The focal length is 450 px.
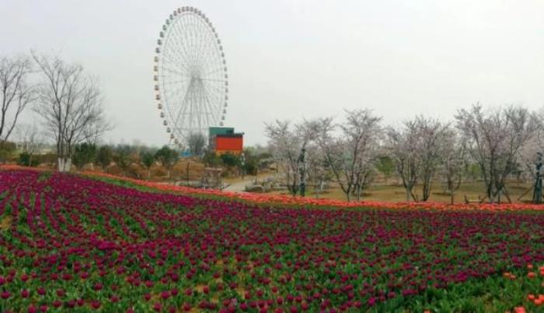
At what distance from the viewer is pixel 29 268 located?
7848 mm

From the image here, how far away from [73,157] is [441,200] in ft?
111

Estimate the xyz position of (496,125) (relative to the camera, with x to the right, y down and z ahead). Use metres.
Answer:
(15.48, -2.12, 31.11)

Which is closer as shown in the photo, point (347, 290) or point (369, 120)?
point (347, 290)

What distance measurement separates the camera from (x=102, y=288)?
22.4ft

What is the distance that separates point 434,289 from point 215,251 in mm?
4271

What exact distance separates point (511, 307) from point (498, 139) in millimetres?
26517

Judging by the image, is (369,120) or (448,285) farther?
(369,120)

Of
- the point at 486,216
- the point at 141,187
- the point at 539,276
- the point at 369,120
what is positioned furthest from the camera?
the point at 369,120

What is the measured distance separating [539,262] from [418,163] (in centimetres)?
2819

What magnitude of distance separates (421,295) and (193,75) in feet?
160

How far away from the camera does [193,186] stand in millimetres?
44406

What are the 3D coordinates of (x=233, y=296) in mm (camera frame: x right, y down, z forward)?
(-563, 2043, 6598)

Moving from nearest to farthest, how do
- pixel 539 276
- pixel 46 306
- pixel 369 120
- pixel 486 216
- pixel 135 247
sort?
pixel 46 306 < pixel 539 276 < pixel 135 247 < pixel 486 216 < pixel 369 120

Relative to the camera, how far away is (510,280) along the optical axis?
6801 millimetres

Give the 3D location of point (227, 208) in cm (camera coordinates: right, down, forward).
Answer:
(-139, 160, 1398)

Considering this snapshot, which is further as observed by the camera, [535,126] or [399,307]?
[535,126]

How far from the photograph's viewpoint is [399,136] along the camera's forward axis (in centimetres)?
3675

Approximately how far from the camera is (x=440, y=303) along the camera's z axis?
5.98 metres

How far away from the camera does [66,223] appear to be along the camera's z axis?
10914 millimetres

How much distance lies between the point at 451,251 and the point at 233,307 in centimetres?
483

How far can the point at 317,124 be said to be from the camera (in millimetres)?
37250

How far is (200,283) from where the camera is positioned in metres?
7.31
